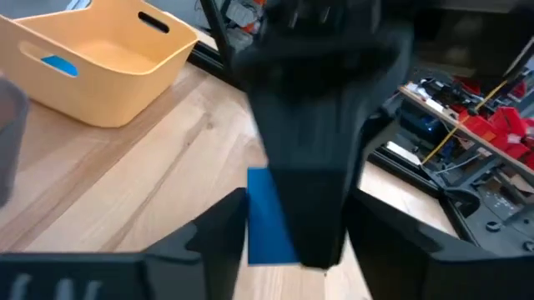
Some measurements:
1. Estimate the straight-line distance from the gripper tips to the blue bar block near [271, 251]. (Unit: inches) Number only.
0.9
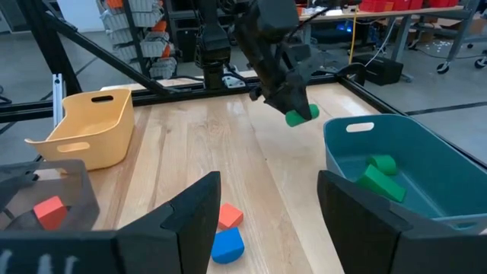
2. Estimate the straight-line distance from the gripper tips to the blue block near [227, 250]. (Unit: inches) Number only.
8.0
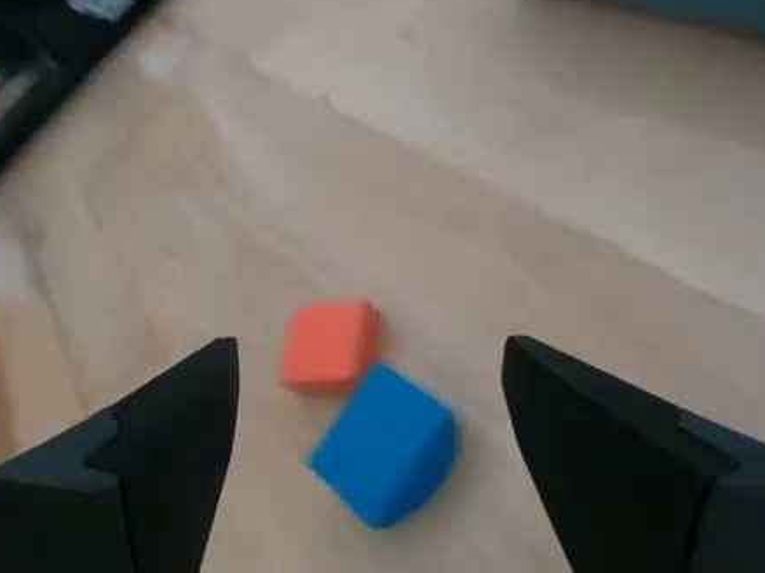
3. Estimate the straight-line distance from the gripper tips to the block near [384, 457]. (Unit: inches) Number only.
2.3
